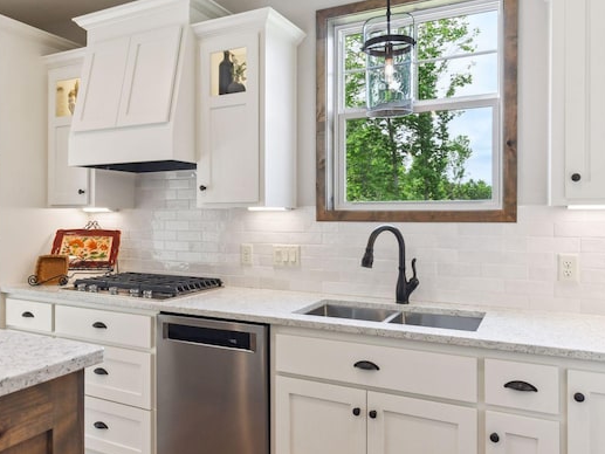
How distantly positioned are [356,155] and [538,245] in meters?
1.05

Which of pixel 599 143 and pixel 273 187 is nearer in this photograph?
pixel 599 143

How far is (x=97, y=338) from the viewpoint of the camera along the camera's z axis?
263 centimetres

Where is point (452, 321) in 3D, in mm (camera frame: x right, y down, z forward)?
(702, 442, 2404)

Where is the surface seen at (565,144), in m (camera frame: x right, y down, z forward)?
(1.02, -0.32, 1.99)

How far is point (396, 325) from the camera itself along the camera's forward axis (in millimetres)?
2048

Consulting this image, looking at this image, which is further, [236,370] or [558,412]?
[236,370]

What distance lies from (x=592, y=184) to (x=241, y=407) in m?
1.70

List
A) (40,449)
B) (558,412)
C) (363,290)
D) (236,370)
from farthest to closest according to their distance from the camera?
1. (363,290)
2. (236,370)
3. (558,412)
4. (40,449)

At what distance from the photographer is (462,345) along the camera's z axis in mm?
1883

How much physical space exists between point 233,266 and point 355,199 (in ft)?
2.76

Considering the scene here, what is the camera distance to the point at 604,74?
1922 millimetres

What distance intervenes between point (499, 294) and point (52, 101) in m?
2.93

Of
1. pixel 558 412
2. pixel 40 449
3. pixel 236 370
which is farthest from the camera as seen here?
pixel 236 370

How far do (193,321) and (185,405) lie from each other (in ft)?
1.31

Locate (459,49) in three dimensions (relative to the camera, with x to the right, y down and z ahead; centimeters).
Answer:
(80, -91, 262)

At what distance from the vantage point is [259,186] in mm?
2595

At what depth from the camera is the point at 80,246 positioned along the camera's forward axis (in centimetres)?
331

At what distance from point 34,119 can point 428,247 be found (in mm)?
2576

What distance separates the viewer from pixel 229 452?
2272 millimetres

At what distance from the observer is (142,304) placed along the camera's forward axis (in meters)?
2.47

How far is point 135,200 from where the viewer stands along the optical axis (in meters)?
3.37

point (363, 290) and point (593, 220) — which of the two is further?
point (363, 290)
